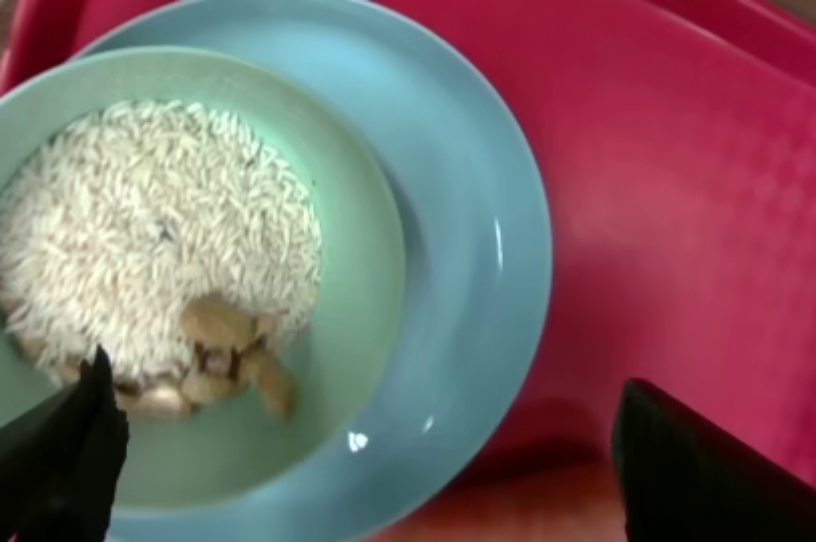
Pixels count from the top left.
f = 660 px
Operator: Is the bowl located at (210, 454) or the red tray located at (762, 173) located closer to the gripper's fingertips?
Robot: The bowl.
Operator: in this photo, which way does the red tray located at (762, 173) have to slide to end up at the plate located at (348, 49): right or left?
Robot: Left.
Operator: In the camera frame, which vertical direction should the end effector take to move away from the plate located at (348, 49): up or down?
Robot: Down.
